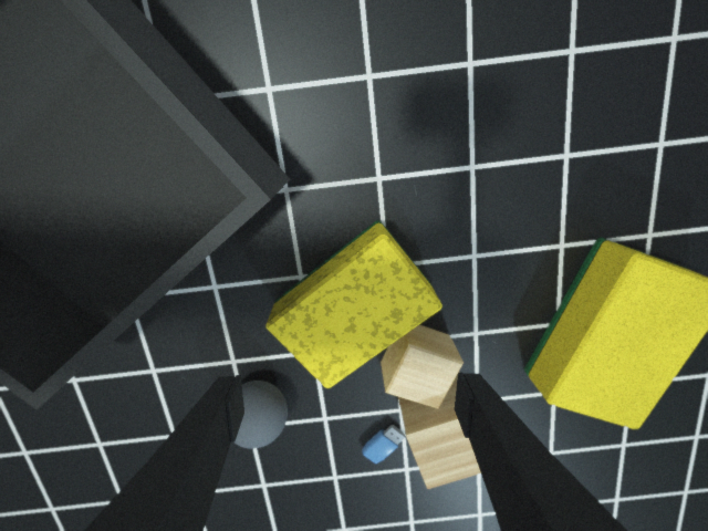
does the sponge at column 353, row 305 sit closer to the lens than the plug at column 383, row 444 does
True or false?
True

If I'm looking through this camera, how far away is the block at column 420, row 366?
The camera is 24.9 centimeters from the block at column 420, row 366.

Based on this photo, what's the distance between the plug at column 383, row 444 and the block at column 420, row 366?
My estimate is 9.1 centimeters.

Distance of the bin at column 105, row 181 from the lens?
It's 24.1 centimeters away.

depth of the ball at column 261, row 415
Estimated at 25.6 centimeters.

